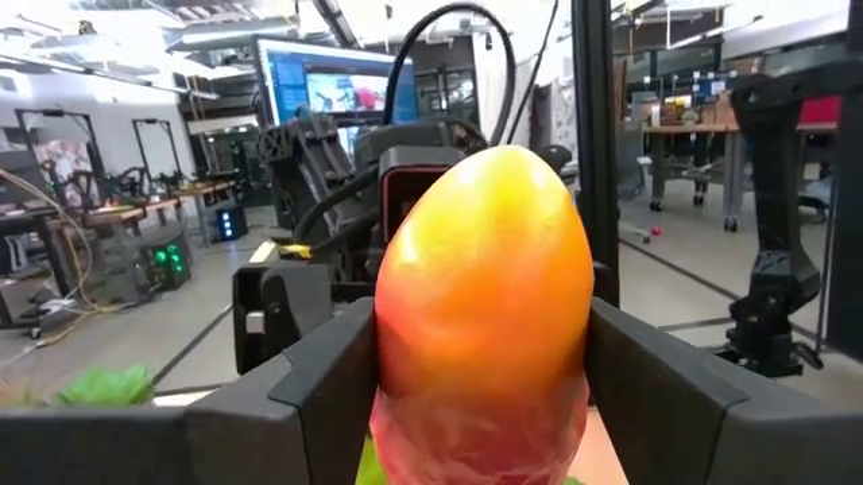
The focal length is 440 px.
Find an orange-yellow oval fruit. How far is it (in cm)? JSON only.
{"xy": [487, 275], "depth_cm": 8.5}
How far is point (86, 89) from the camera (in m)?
4.706
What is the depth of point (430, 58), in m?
5.347
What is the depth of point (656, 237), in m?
4.361
